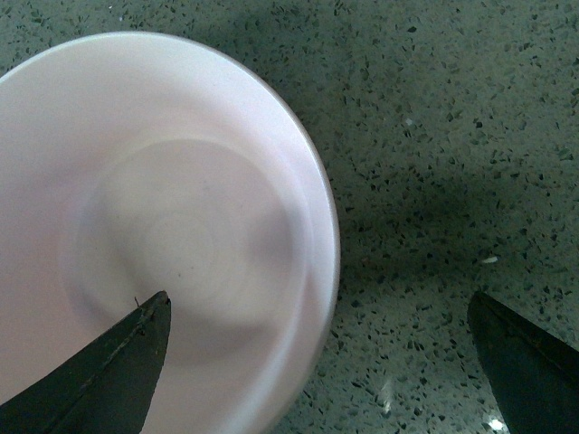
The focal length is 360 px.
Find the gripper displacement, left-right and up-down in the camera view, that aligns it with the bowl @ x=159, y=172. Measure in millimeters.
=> left: 55 / up: 21
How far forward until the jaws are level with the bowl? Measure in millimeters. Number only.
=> 44
